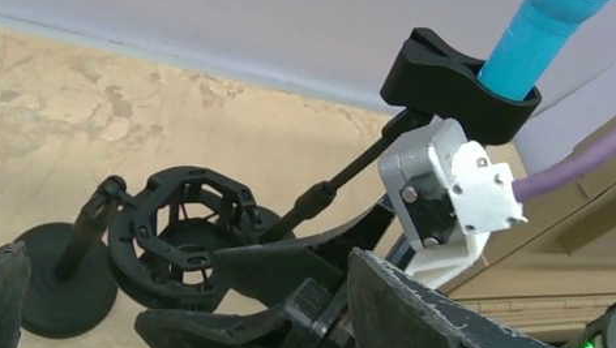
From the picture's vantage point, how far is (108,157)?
0.591 metres

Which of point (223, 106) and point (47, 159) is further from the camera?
point (223, 106)

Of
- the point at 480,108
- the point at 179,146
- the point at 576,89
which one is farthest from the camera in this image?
the point at 576,89

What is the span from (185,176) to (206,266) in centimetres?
6.7

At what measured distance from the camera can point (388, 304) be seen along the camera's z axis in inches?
4.58

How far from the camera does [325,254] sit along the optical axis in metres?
0.306

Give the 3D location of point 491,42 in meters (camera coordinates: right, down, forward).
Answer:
(0.255, -0.188, 0.842)

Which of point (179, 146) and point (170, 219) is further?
point (179, 146)

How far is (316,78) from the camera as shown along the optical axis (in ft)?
2.738

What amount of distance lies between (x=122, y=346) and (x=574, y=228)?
410 mm

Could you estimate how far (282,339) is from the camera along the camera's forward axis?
232mm

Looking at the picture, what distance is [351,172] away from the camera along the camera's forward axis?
0.498 m

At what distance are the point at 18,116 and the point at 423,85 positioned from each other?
1.356 feet

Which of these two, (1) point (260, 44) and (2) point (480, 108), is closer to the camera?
(2) point (480, 108)

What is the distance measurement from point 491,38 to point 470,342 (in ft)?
2.658

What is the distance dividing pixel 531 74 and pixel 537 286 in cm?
24.5

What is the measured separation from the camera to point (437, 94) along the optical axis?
404 mm

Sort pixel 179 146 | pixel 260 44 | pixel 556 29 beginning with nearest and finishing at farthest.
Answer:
pixel 556 29, pixel 179 146, pixel 260 44

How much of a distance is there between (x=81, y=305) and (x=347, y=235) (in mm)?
303

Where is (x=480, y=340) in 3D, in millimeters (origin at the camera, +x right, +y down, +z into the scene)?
(26, 25, 90)

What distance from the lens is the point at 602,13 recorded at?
32.97 inches

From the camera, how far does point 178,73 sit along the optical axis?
708 millimetres

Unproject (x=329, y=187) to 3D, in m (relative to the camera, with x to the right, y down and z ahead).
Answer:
(0.017, 0.012, 0.523)
